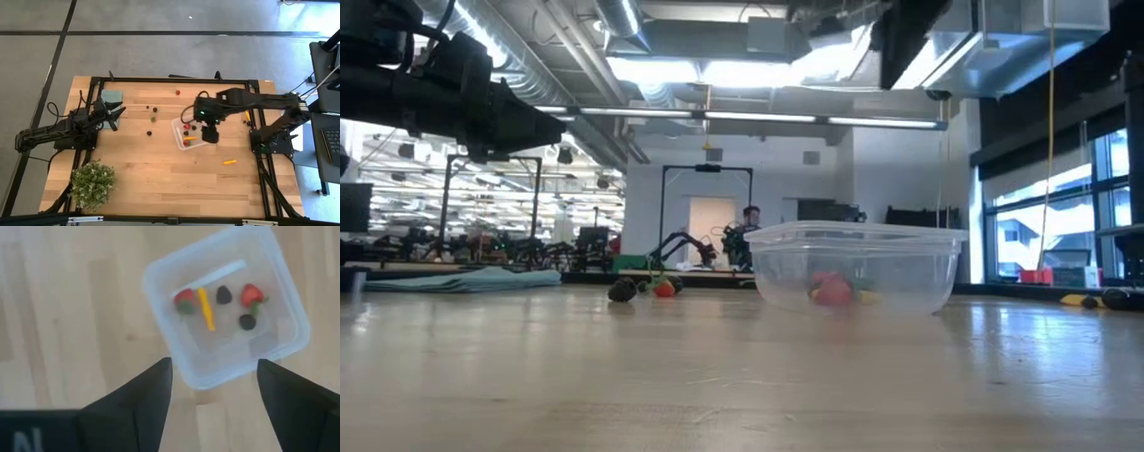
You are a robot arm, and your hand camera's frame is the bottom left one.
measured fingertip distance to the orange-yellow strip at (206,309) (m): 0.224
